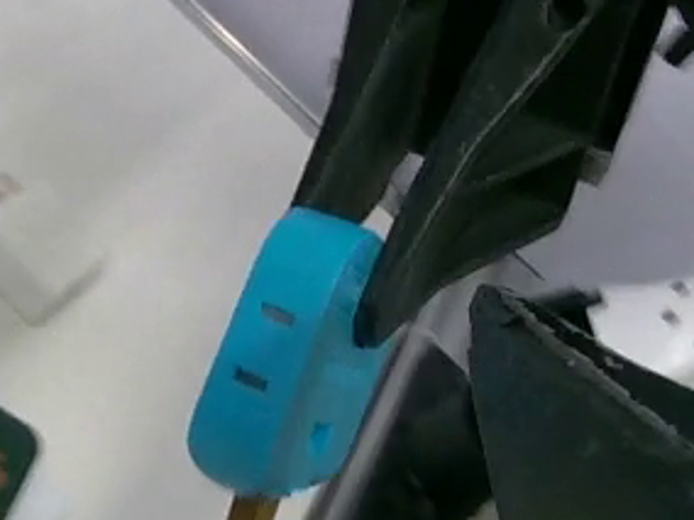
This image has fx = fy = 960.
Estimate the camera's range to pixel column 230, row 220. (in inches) 24.5
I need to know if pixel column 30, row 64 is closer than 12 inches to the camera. No.
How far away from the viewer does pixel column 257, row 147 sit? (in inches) 27.1
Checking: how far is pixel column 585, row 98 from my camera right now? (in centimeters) 23.0
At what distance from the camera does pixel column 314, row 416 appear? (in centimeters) 19.0
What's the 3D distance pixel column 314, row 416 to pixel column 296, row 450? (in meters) 0.008
